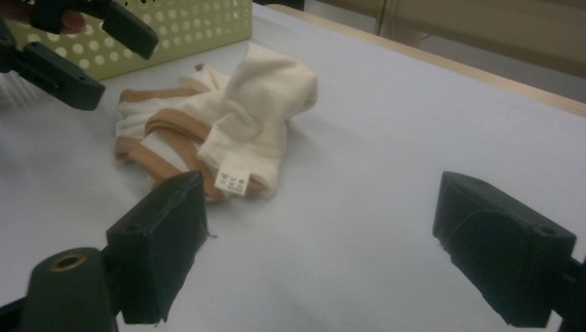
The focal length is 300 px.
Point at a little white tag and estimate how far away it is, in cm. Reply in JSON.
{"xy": [232, 177], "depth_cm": 19.6}
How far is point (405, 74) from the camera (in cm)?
37.2
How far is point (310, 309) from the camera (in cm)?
15.4
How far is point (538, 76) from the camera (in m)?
1.490
